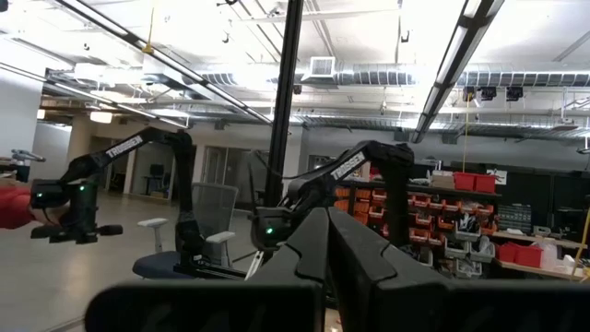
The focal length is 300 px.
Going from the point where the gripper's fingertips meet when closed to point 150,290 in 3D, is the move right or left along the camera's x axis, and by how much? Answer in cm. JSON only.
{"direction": "left", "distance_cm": 2.8}

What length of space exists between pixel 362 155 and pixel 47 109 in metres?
6.46

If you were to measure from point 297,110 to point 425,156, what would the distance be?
218.1 centimetres

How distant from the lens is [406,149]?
0.69 m

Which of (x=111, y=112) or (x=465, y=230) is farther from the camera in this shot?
(x=111, y=112)

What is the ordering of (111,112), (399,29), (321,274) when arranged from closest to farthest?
(321,274)
(399,29)
(111,112)

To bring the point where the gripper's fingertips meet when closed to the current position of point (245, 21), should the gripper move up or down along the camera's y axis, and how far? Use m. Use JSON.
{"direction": "up", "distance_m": 1.607}

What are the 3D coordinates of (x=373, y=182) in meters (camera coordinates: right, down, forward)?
(0.679, 0.126, 2.618)

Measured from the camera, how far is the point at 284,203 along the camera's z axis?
2.092ft

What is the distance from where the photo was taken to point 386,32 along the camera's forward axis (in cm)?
321.2

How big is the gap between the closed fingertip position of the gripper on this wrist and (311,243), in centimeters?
3.6

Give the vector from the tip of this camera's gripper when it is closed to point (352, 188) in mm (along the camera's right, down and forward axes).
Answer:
(506, 173, 2641)

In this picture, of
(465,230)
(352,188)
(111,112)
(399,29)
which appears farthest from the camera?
(111,112)

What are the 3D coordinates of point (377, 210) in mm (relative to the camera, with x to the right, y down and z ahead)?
(682, 361, 2509)

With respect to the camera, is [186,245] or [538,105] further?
[538,105]

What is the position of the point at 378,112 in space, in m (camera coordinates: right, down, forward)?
(1.285, -0.876, 4.668)

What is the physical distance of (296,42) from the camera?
0.82 m

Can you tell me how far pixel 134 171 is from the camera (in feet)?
16.59

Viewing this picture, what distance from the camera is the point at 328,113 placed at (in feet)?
15.59

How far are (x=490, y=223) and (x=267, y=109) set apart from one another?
3.80 meters

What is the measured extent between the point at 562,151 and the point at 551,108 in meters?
0.85

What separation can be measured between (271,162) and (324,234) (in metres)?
0.73

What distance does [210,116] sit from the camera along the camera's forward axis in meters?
5.21

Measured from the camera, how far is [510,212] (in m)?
4.03

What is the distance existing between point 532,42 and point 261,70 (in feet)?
9.99

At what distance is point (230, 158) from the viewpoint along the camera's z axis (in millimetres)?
5144

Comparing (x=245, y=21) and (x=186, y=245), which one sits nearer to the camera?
(x=186, y=245)
